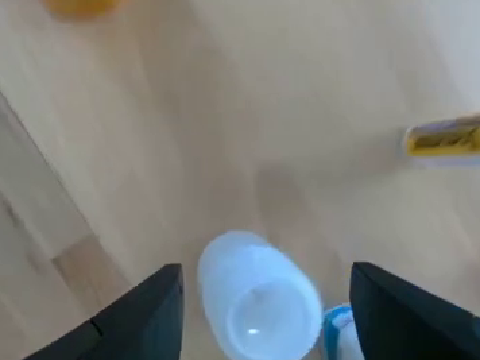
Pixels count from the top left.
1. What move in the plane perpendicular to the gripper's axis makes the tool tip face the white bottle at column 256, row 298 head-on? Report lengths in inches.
left: 0.2in / down: 0.4in
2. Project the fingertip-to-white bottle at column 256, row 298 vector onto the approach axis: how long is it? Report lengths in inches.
0.3in
